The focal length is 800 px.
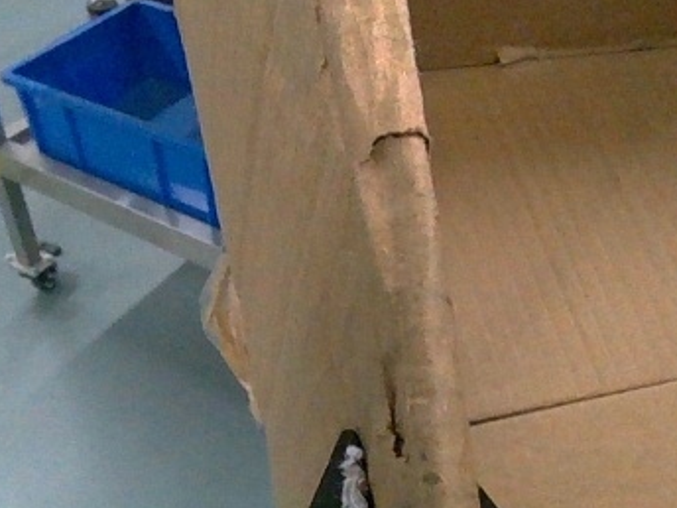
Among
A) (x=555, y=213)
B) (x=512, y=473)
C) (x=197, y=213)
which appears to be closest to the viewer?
(x=512, y=473)

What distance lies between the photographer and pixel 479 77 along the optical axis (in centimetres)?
33.4

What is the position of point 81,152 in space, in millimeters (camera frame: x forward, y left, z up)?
(1310, 425, 168)

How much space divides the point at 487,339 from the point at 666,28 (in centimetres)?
16.9

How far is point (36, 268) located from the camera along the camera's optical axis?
1591mm

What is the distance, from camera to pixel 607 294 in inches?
11.53

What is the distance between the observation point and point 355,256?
0.082 m

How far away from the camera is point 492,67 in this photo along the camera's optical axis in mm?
337

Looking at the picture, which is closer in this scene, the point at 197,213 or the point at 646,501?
the point at 646,501

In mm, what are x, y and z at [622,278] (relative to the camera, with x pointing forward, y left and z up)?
(298, -106, -9)

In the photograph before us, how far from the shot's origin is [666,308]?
0.964ft

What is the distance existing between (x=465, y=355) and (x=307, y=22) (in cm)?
19.0

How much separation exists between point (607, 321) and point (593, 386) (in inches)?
1.06

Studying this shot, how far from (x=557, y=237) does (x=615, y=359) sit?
0.051 meters

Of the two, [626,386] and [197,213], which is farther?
[197,213]

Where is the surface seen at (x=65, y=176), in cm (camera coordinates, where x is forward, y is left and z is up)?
(132.8, 45.8, 13.1)

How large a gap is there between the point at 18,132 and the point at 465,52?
1.263 metres

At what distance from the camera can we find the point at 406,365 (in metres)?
0.070

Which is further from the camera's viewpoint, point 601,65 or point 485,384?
point 601,65

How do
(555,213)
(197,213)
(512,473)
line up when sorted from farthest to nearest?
1. (197,213)
2. (555,213)
3. (512,473)

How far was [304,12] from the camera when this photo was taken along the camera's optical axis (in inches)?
3.97

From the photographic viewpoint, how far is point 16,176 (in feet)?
4.583

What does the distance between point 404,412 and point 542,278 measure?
23.1 cm
